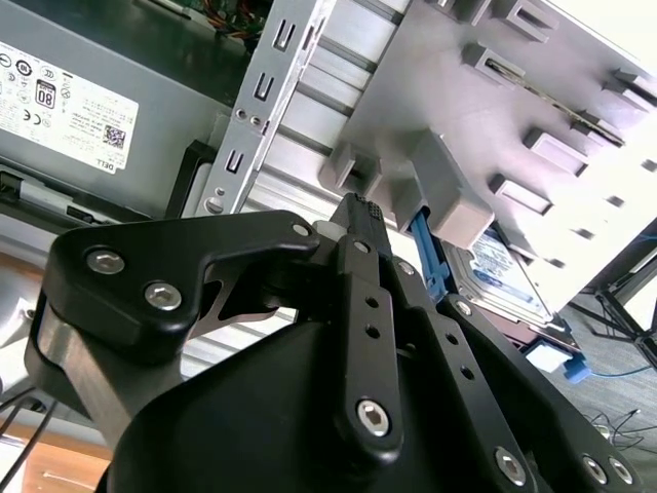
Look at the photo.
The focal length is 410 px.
- 3D distance between the spot at pixel 320,325 and the grey holder tray at 575,62: 33 centimeters.
- the spot at pixel 209,140 z distance from camera: 20 centimeters.
- closest to lens, the spot at pixel 320,325 or the spot at pixel 633,63: The spot at pixel 320,325.
- the grey holder tray at 575,62 depth from viewpoint: 31 centimeters.
- camera-to-spot at pixel 383,117 distance: 34 centimeters.
- distant one of the spot at pixel 384,416, the spot at pixel 83,439: The spot at pixel 83,439.
